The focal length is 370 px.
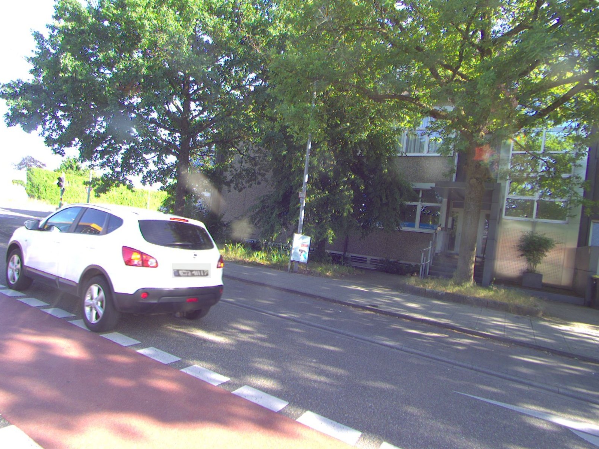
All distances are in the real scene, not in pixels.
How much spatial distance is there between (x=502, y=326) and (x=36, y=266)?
28.6 ft

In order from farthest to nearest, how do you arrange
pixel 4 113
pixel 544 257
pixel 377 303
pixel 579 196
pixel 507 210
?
pixel 507 210
pixel 544 257
pixel 579 196
pixel 4 113
pixel 377 303

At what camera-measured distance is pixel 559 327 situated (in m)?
8.30

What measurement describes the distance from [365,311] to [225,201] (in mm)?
18689

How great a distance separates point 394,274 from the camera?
17487mm

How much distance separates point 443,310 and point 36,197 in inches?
2672

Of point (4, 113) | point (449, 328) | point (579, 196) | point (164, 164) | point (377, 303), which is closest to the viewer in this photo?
point (449, 328)

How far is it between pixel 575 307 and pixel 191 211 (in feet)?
51.7

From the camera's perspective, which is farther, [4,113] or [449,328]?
[4,113]

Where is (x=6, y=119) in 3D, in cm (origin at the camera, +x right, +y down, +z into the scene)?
(-1049, -360, 1294)

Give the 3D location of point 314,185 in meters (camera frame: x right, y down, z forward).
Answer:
(0.56, -1.43, 14.08)

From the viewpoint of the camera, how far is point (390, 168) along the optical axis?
564 inches

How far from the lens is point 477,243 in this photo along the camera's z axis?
34.9 feet

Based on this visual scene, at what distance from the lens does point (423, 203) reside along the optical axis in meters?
19.2

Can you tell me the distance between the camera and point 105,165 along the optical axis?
17.5 metres

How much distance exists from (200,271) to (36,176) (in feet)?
225

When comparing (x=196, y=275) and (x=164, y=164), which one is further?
(x=164, y=164)

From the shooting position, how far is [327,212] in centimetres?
1420

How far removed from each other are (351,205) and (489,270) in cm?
583

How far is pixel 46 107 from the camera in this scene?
12.4 meters

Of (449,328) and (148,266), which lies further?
(449,328)

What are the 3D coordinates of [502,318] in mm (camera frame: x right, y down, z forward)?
(4624, 2073, 8580)

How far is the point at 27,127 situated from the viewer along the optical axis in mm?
13121
